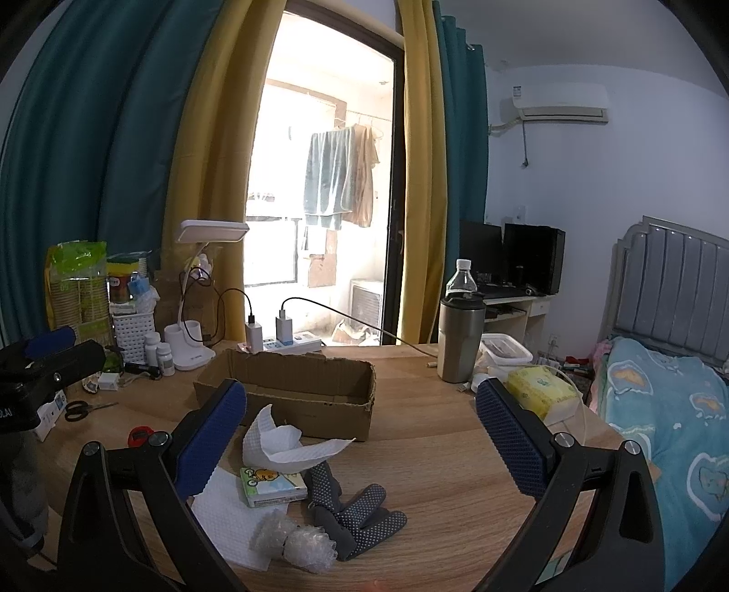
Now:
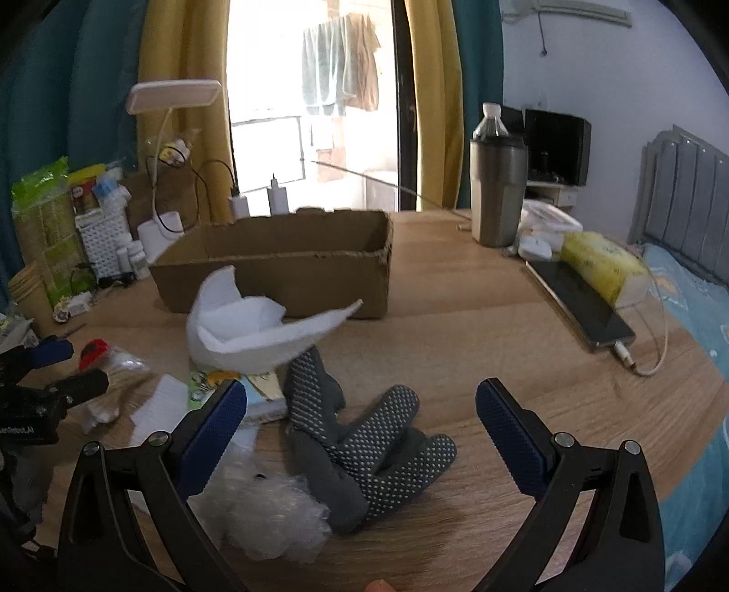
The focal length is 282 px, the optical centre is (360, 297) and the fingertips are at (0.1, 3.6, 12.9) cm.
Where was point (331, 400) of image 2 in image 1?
[336, 490]
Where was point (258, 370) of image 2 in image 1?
[291, 472]
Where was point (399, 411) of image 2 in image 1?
[374, 498]
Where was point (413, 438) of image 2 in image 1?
[381, 512]
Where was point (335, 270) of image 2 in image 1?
[336, 412]
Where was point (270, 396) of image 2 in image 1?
[298, 486]
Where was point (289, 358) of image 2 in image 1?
[310, 466]
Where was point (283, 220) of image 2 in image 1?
[294, 360]
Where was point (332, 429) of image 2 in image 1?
[337, 505]
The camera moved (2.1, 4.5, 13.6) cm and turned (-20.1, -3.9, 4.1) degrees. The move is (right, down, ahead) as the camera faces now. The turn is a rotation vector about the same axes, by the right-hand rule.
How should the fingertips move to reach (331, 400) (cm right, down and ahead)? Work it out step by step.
In image 1: (336, 490)
Lens distortion: significant, but it mostly cancels in the depth
Corrected for the turn = (336, 490) rotated by (20.1, 3.9, -4.1) degrees = (366, 369)
Shift in x = 366 - 331 = 35 px
Pixels from centre = 366 - 360 = 6 px
Depth = (focal length * move right - pixels from centre * move ahead) / shift = (282 * 2.1 - 6 * 13.6) / 35 = (592.2 - 81.6) / 35 = 510.6 / 35 = 14.6 cm
Right of the camera: about -1.6 cm
Down from the camera: about 5.6 cm
Offset = (right, down, depth) - fingertips = (-1.6, 5.6, 14.6) - (0.1, 3.6, 12.9) = (-1.7, 2.0, 1.7) cm
Would the fingertips close on that exact spot? no
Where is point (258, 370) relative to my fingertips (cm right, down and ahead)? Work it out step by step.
In image 1: (291, 472)
Lens distortion: too large to triangulate
Estimated depth: about 16.4 cm
Right of the camera: about -6.4 cm
Down from the camera: about 4.6 cm
Offset = (right, down, depth) - fingertips = (-6.4, 4.6, 16.4) - (0.1, 3.6, 12.9) = (-6.5, 1.0, 3.5) cm
Would the fingertips close on that exact spot? no
